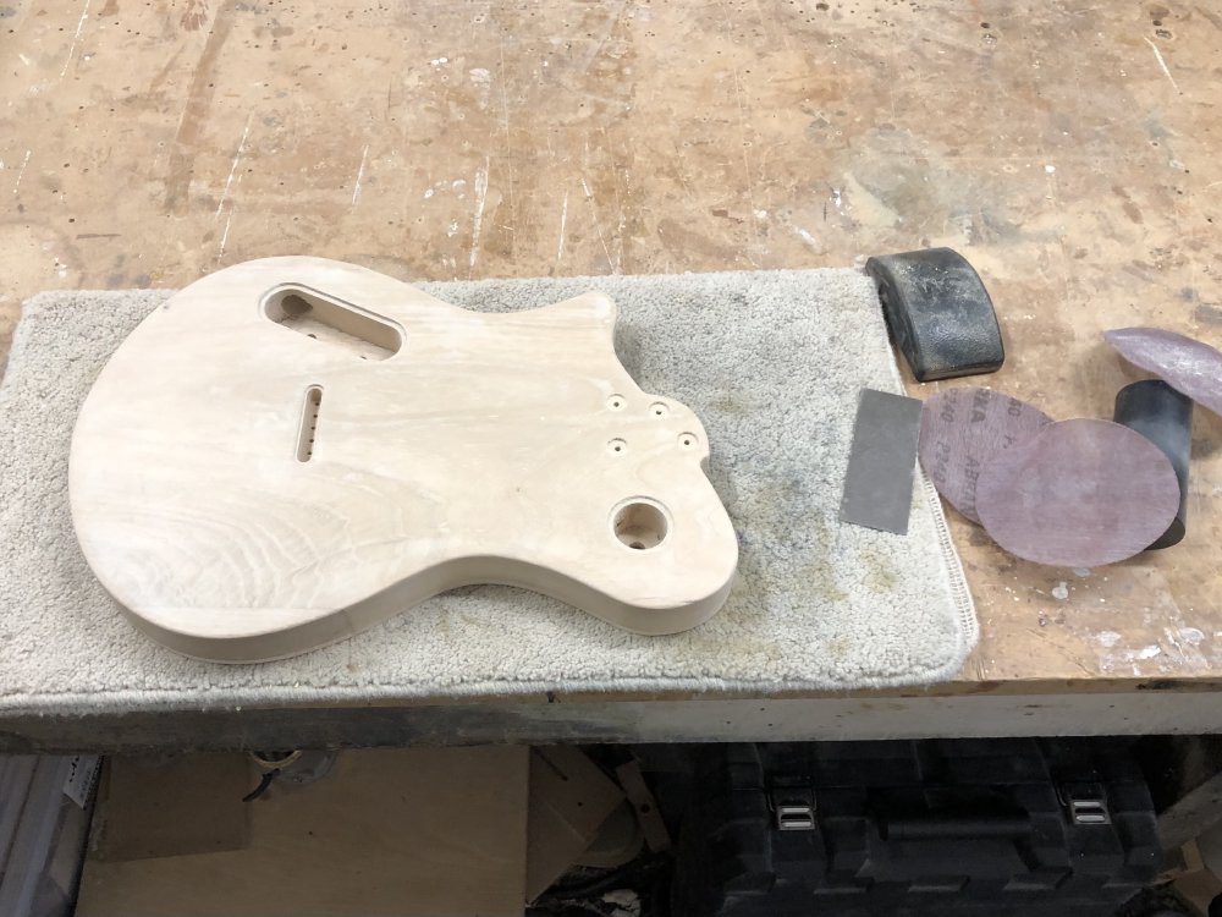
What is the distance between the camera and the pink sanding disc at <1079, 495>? 72.9 cm
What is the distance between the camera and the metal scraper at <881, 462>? 74.9 cm
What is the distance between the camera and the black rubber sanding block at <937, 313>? 79.2 cm
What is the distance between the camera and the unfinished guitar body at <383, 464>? 69.3 cm
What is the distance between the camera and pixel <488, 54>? 98.8 cm
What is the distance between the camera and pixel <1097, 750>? 88.9 cm
